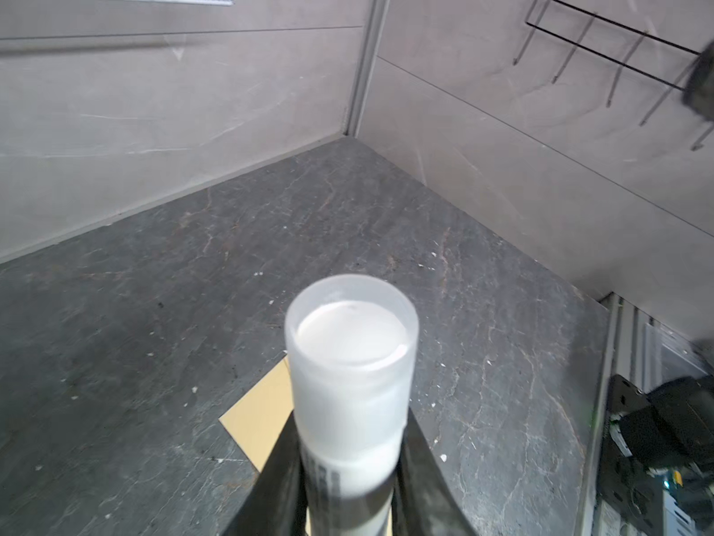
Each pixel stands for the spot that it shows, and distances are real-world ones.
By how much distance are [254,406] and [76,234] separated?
35.9 cm

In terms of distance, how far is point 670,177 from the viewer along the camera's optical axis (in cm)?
51.0

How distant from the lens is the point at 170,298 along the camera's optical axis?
1.326ft

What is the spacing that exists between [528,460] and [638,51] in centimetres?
59.1

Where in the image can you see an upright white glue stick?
(352, 362)

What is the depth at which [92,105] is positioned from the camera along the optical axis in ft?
1.240

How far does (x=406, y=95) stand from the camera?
0.721 metres

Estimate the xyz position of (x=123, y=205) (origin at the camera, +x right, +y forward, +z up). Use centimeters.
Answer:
(-38.2, 47.6, 9.6)

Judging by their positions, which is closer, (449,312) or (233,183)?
(449,312)

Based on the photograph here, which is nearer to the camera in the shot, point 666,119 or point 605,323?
point 666,119

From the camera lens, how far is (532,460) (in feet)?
1.290

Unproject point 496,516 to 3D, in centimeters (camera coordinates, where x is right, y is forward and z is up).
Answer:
(15.4, 34.6, -25.6)

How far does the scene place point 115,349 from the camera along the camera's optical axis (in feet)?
1.149

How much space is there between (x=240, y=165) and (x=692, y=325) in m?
0.942

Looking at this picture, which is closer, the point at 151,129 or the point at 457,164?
the point at 151,129

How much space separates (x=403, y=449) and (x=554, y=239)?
0.733 meters

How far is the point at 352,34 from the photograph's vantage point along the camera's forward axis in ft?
2.170

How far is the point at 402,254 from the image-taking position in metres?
0.566
